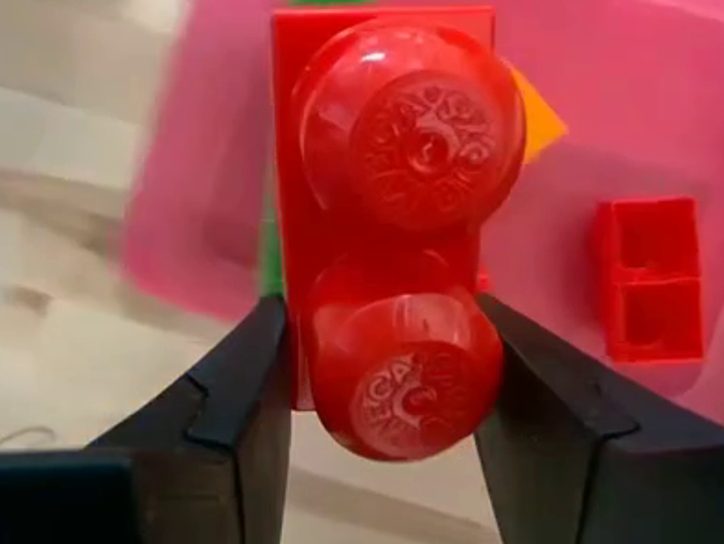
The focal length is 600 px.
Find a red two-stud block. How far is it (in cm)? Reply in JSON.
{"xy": [647, 229], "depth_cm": 23.1}
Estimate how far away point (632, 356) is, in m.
0.228
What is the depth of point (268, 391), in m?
0.074
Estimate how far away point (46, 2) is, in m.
0.277
